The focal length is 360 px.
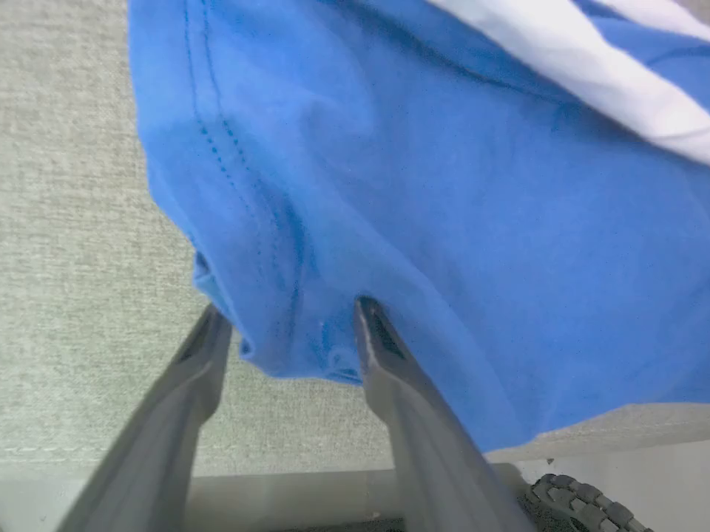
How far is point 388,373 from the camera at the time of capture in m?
0.080

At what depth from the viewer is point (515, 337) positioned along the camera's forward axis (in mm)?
129

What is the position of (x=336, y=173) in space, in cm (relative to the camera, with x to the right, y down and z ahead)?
(-0.5, -2.5, 9.8)

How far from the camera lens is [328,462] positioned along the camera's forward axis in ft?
0.453

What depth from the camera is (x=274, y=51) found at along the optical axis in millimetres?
89

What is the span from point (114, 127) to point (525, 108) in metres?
0.126

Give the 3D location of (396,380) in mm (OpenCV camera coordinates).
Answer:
(8, 24, 78)

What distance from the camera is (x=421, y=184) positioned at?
0.379 feet

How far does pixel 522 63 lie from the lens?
10.8 centimetres

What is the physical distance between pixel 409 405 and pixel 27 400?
11.8 cm

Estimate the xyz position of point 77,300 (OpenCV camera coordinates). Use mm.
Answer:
(-83, 11, 99)

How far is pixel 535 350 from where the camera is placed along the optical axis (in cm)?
13.0

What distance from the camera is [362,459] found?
0.461ft

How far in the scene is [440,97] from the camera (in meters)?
0.111

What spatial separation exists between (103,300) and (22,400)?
44mm

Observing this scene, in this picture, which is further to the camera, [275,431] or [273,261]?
[275,431]

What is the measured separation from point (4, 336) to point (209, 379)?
0.075m

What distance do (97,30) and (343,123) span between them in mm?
78

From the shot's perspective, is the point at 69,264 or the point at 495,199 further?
the point at 495,199

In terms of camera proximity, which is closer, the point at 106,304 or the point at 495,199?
the point at 106,304

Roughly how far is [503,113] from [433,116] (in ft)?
0.077
